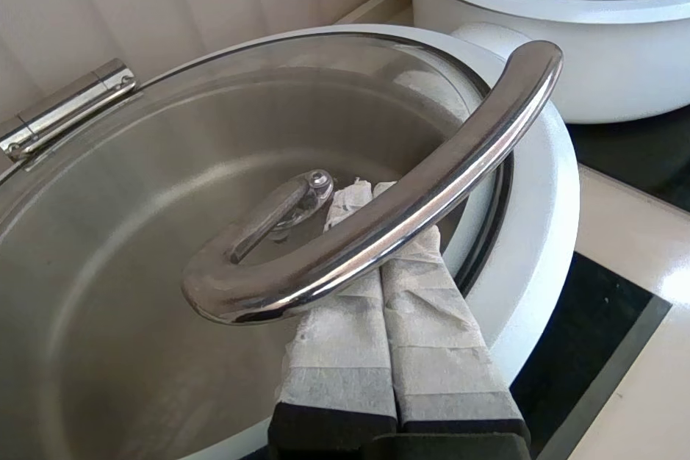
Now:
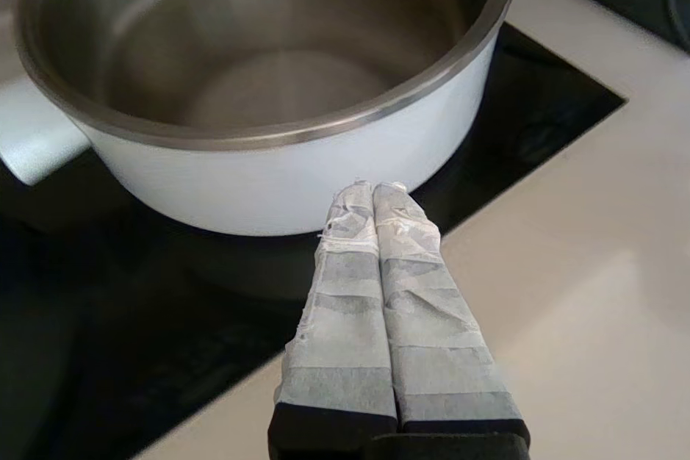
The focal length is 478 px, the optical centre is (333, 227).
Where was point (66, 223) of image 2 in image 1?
out of view
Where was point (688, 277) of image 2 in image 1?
out of view
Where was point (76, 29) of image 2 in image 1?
[7, 347]
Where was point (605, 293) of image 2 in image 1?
out of view
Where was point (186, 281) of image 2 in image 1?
out of view
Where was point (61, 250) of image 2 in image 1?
out of view
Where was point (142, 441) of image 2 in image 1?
out of view
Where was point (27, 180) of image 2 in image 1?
out of view
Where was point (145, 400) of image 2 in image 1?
out of view
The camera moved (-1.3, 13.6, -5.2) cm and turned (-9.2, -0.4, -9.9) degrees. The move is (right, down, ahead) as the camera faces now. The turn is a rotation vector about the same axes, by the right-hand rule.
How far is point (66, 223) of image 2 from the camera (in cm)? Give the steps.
Match in image 1: out of view, so can't triangulate
Depth ≈ 34.3 cm
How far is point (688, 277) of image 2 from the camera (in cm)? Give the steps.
Match in image 1: out of view, so can't triangulate
Depth ≈ 29.8 cm
